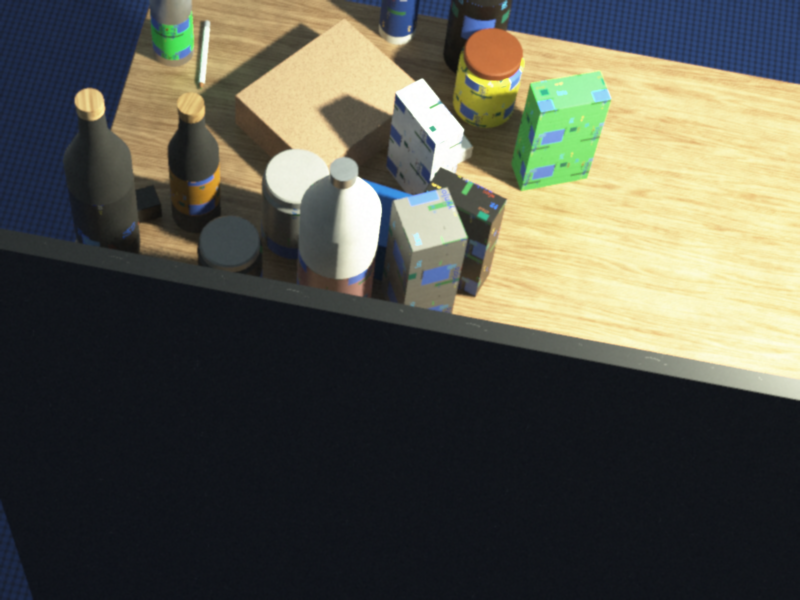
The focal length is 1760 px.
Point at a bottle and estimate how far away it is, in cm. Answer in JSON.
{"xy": [193, 168], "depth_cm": 203.1}
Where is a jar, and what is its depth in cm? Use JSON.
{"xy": [488, 78], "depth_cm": 216.8}
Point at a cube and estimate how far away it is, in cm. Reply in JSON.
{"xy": [148, 204], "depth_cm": 213.3}
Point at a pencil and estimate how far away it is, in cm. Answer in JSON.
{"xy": [204, 53], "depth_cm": 227.7}
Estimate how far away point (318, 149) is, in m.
2.151
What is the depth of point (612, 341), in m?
2.123
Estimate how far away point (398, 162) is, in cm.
217.7
